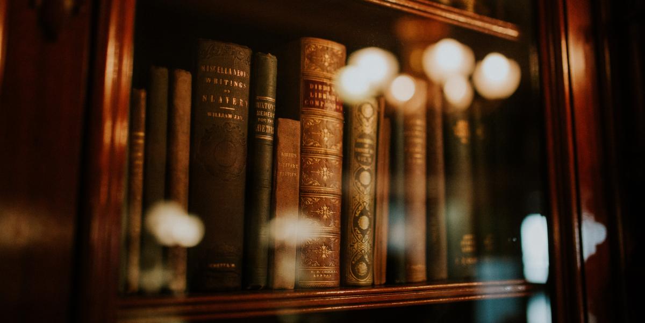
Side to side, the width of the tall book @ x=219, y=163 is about 4 cm.
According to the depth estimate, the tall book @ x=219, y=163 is 54 cm from the camera.
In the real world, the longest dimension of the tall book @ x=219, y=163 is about 20 cm.
